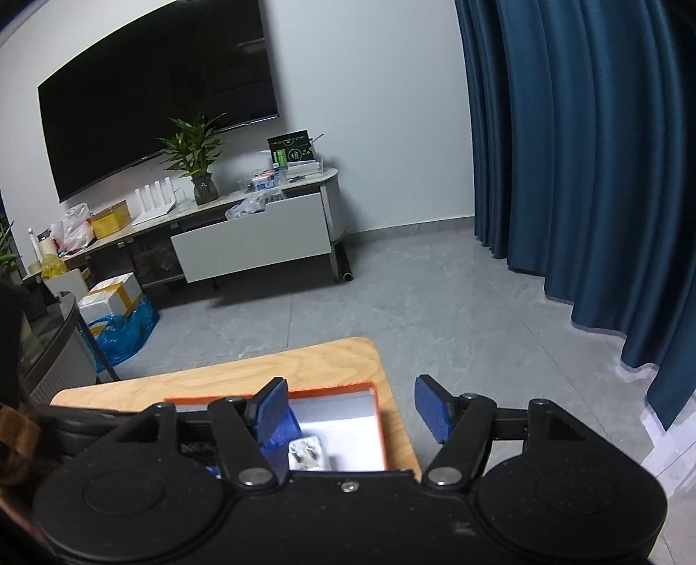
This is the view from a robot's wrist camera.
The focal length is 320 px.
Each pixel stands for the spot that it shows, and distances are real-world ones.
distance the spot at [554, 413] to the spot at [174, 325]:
5 feet
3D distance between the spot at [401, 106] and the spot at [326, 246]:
3 feet
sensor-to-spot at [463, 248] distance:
5 feet
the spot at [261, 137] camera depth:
4 feet
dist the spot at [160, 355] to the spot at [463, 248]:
5 feet
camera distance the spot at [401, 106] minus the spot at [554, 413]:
4 feet
